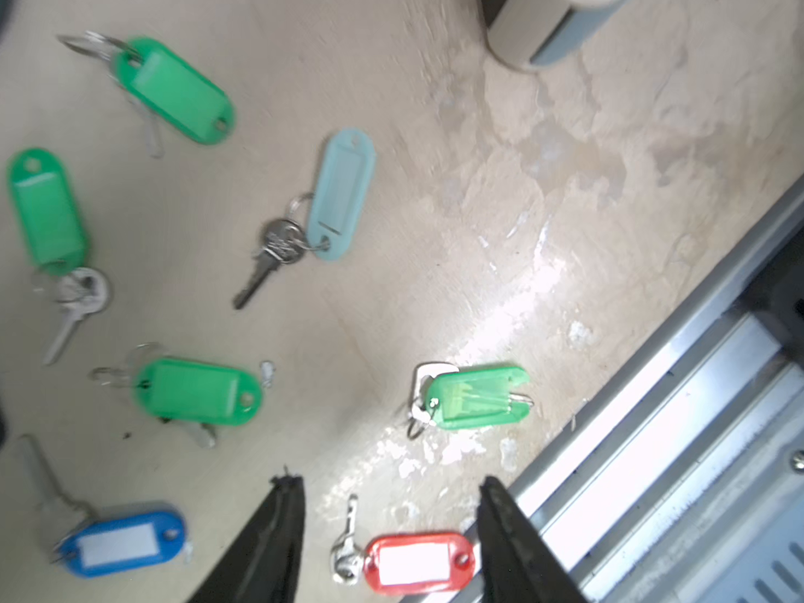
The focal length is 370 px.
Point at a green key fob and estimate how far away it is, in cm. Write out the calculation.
Pixel: (41, 195)
Edge pixels: (27, 150), (66, 273)
Size in pixels = sqrt((66 - 27)^2 + (273 - 150)^2) = 129 px
Real size ≈ 4.7 cm
Distance = focal length * real size / size in pixels = 370 * 4.7 / 129 = 13.5 cm
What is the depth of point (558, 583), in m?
0.06
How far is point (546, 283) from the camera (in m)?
0.16
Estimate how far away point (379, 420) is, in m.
0.15
